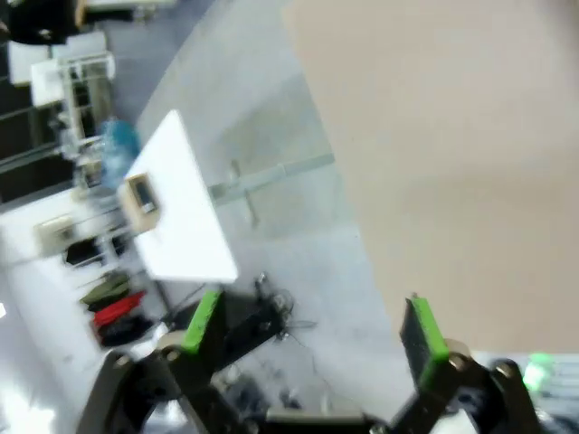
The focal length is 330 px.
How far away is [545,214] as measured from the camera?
0.927 ft

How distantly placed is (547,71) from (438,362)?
1.050 feet

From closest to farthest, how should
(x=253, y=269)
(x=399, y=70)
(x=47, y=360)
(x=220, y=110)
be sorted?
1. (x=399, y=70)
2. (x=220, y=110)
3. (x=253, y=269)
4. (x=47, y=360)

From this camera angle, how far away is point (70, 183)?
4.530 meters

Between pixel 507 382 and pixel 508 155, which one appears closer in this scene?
pixel 507 382

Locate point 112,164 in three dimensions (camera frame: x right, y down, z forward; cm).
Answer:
(-216.9, -70.8, 357.7)

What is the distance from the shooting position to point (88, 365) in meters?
4.242

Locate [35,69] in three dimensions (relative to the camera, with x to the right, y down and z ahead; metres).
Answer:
(-3.486, -2.097, 3.154)

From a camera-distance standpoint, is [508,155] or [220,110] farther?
[220,110]

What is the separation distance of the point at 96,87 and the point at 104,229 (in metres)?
2.230

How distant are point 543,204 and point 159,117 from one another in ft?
10.967

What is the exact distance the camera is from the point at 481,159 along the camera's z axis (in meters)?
0.323

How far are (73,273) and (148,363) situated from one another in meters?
5.495

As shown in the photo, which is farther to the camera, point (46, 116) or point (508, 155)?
point (46, 116)

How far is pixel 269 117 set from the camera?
1880mm

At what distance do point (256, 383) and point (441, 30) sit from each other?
393.2 cm

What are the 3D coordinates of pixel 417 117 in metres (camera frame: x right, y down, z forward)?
(0.155, -0.126, 0.365)

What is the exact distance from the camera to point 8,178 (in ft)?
12.709

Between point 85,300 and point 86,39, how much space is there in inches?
155.19

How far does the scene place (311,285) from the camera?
212.7 cm

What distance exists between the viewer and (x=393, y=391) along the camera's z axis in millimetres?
1882

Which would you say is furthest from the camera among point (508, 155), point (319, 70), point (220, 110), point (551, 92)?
point (220, 110)

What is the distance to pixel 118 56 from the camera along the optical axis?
3.495 m
